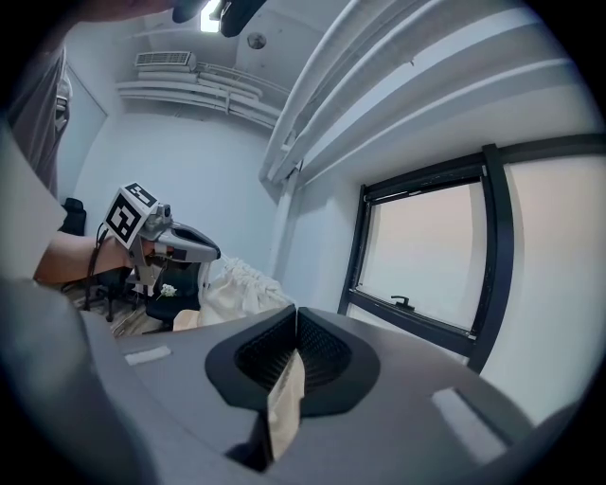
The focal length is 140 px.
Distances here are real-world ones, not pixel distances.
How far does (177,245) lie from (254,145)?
6.863 feet

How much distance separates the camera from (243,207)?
172.2 cm

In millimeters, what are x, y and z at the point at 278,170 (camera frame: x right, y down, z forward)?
(-268, -792, 1521)

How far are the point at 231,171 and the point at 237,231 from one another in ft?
2.553

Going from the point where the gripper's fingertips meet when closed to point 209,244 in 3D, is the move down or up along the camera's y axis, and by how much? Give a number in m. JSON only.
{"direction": "up", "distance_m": 0.044}

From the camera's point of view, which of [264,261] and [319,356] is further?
[264,261]

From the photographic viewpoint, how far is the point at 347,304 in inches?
40.45

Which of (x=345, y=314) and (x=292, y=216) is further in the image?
(x=292, y=216)

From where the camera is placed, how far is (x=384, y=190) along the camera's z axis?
904 millimetres

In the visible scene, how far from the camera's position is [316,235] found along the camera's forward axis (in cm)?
114.7

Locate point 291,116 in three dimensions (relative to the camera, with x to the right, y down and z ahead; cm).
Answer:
(-7.2, -78.8, 75.3)

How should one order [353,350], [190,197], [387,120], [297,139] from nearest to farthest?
[353,350], [387,120], [297,139], [190,197]

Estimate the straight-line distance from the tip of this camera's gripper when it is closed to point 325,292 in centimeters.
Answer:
95.9

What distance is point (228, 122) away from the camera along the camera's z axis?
153.9 centimetres

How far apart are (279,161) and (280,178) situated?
20.6 centimetres

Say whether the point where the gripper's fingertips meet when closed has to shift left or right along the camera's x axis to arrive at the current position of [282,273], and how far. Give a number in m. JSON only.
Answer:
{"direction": "left", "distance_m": 0.219}

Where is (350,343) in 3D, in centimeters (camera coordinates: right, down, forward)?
(2.4, 5.2, 6.1)

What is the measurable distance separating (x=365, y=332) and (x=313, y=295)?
38.42 inches

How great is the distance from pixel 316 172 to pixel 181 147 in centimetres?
178.0

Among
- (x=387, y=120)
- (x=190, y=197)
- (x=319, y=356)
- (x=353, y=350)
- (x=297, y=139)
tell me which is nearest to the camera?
(x=353, y=350)

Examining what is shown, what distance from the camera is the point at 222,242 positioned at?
161.4 cm

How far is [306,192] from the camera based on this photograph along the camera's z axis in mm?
1566

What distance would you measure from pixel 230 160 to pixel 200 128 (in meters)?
0.680

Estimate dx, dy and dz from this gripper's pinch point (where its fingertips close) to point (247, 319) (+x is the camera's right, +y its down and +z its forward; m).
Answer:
(-0.029, -0.001, -0.023)

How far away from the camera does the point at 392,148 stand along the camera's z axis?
0.623 metres

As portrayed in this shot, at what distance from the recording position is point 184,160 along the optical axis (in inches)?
53.58

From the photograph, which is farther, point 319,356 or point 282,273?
point 282,273
